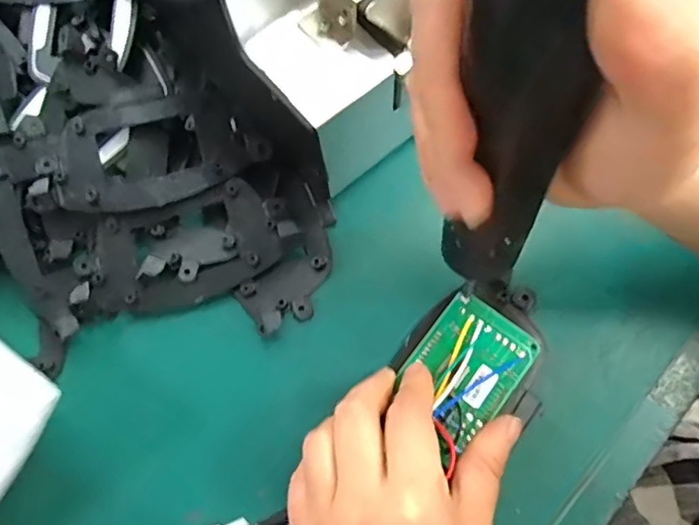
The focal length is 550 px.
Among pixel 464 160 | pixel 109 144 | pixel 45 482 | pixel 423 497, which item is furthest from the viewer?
pixel 109 144

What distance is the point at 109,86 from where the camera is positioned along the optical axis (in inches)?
12.41

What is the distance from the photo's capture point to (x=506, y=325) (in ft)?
0.926

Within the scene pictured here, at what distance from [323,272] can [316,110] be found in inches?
3.57

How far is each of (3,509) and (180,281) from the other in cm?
13.7

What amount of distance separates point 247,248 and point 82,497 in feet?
0.488

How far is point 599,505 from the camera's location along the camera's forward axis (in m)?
0.262

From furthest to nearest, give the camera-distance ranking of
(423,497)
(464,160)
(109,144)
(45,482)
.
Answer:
1. (109,144)
2. (45,482)
3. (423,497)
4. (464,160)

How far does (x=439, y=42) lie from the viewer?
154 mm

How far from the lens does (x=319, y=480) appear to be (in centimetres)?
22.8

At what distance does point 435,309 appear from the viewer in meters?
0.290

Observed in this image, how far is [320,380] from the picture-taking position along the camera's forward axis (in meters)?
0.292

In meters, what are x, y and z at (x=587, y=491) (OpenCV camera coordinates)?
(0.113, 0.110, 0.264)

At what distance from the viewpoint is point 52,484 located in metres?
0.270

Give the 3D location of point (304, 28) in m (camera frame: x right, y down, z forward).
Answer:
(-0.021, -0.108, 0.255)

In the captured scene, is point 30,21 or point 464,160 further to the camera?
point 30,21

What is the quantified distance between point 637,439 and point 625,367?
35 mm

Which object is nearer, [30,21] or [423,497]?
[423,497]

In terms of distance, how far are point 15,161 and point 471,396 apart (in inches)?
10.85

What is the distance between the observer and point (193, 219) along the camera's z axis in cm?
31.3

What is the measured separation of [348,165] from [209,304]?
10.9 centimetres

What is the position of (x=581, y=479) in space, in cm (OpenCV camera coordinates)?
(11.1, 10.4, 26.5)

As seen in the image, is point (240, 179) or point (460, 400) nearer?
point (460, 400)
